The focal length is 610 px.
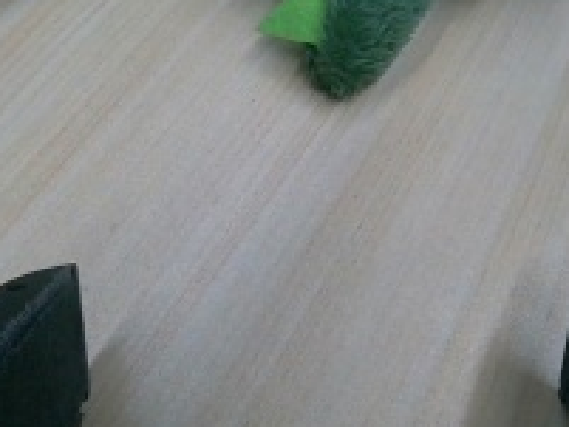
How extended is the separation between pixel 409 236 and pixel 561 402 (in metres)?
0.039

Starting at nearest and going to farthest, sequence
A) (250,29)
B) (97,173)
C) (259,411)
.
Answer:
(259,411) → (97,173) → (250,29)

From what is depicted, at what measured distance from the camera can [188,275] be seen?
0.111m

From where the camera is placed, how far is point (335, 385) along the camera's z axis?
10.1 centimetres

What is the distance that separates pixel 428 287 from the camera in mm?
111

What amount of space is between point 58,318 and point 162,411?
0.028 metres

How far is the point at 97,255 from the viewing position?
0.113 m

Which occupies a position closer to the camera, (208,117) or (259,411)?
(259,411)

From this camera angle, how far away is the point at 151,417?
9.7 centimetres

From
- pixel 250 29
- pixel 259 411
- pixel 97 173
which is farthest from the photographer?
pixel 250 29

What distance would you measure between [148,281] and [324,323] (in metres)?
0.033

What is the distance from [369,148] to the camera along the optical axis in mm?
128

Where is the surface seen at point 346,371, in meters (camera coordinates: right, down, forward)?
(0.010, 0.027, 0.102)

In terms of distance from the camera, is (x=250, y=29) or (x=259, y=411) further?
(x=250, y=29)

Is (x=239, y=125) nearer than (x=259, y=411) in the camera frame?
No

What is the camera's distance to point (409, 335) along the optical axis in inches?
4.17

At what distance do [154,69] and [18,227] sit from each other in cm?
4.7

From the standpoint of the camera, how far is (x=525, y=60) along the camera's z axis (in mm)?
144

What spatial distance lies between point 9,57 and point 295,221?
0.253 feet

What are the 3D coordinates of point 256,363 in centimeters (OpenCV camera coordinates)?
(-0.5, 2.6, 10.2)

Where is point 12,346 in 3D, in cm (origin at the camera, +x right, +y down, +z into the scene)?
(-3.1, 1.5, 6.8)

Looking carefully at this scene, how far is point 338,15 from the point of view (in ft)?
0.419
